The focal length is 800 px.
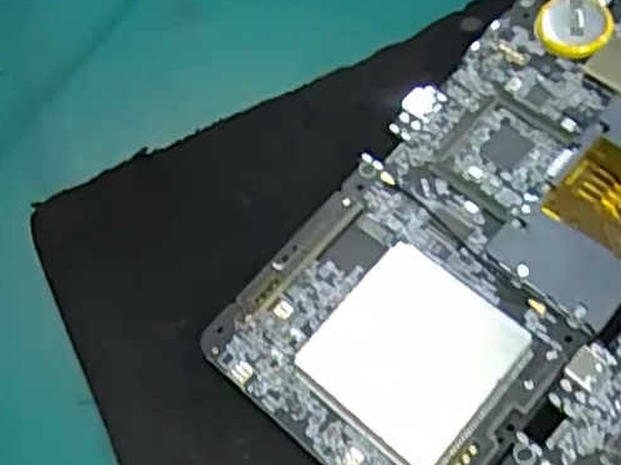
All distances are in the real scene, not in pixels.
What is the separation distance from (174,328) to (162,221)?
0.107 feet

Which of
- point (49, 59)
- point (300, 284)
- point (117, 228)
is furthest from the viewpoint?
point (49, 59)

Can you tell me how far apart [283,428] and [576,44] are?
0.125 meters

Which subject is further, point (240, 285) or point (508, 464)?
point (240, 285)

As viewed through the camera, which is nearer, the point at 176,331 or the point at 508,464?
the point at 508,464

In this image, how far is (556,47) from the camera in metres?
0.211

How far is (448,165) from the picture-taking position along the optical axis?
202 mm

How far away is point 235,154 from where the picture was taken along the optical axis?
8.87 inches

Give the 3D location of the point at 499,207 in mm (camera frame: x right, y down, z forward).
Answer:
(47, -6, 196)

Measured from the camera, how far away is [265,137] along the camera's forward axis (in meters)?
0.226

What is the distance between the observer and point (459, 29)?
232mm

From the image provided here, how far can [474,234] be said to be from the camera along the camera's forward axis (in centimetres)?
19.4

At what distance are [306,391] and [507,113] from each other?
0.289 ft

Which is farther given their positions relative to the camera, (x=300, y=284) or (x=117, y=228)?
(x=117, y=228)

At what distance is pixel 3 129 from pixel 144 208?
68 millimetres

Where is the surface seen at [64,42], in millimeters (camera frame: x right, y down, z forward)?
(-77, -60, 255)

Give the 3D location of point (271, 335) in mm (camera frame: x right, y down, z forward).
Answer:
(-9, 25, 194)

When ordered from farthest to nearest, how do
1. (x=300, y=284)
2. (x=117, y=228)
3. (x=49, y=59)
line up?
(x=49, y=59), (x=117, y=228), (x=300, y=284)

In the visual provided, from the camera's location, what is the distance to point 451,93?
8.31 inches

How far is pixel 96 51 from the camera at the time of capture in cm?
26.2

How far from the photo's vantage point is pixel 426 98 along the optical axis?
0.212 metres

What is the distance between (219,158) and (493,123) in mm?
76

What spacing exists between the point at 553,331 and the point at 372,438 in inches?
1.91
